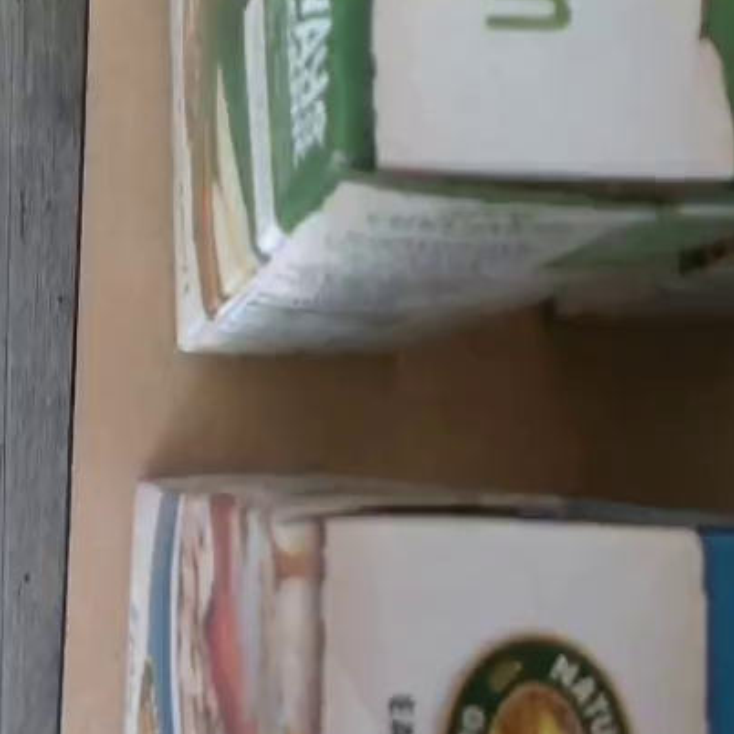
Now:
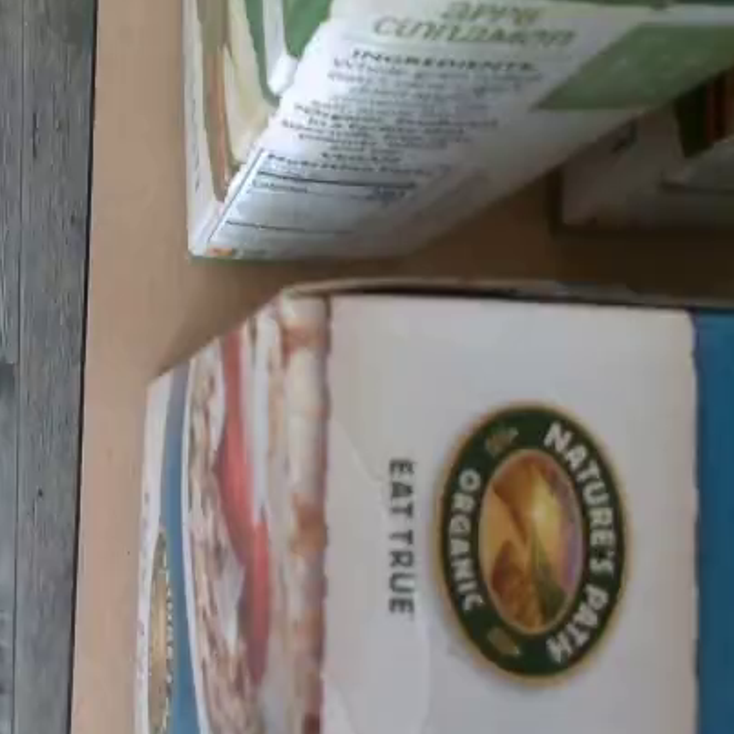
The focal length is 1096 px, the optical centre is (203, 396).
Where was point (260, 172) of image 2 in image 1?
[250, 303]
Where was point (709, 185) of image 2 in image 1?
[703, 293]
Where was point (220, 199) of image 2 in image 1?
[209, 316]
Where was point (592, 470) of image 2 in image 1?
[600, 703]
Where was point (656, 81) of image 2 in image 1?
[655, 252]
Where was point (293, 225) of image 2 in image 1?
[284, 336]
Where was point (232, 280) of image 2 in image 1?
[222, 374]
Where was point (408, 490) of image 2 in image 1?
[408, 730]
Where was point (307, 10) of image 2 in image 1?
[297, 201]
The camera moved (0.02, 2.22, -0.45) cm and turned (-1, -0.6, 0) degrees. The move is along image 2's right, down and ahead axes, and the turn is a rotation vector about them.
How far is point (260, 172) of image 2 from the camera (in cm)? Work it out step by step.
Match in image 1: (250, 303)
Lens distortion: small
Without the rotation = (250, 303) rotated by (1, 0.6, 0) degrees = (262, 284)
Parallax in y = 284 - 172 = 112 px
Pixels from centre = 284 - 396 = -112 px
Depth = (focal length × move down - pixels from centre × move ahead) / parallax = (1096 × 2.22 - (-112) × (-0.45)) / 112 = (2433.12 - 50.4) / 112 = 2382.72 / 112 = 21.3 cm
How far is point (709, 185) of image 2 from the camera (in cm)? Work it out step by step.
Match in image 1: (703, 293)
Lens distortion: small
Without the rotation = (703, 293) rotated by (1, 0.6, 0) degrees = (718, 273)
Parallax in y = 273 - 185 = 88 px
Pixels from centre = 273 - 396 = -123 px
Depth = (focal length × move down - pixels from centre × move ahead) / parallax = (1096 × 2.22 - (-123) × (-0.45)) / 88 = (2433.12 - 55.35) / 88 = 2377.77 / 88 = 27.0 cm
